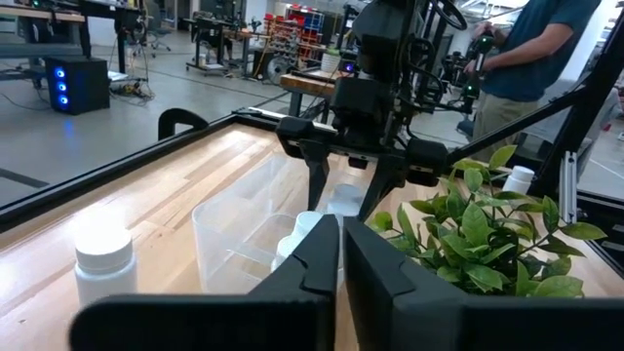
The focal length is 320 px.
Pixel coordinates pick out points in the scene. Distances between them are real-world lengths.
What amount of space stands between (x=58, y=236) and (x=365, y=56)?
37.2cm

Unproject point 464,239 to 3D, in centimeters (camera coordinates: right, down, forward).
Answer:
(10.3, 4.2, 21.5)

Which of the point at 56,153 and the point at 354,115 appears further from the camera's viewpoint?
the point at 56,153

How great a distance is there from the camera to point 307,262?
7.1cm

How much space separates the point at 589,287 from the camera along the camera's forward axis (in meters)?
0.413

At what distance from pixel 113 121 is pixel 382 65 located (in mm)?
3370

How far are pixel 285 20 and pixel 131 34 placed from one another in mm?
1938

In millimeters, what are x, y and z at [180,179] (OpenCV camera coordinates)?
(-202, 2, 478)

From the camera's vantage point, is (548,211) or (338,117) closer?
(548,211)

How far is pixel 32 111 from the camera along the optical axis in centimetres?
287.4

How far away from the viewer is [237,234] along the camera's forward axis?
367mm

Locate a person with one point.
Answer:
[532, 49]

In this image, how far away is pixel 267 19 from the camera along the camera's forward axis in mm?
4191

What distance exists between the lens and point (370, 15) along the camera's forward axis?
31.6 cm

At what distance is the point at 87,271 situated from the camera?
0.223 metres

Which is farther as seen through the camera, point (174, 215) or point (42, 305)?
point (174, 215)

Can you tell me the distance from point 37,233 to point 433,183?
0.422m

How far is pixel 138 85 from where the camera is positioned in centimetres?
368.6
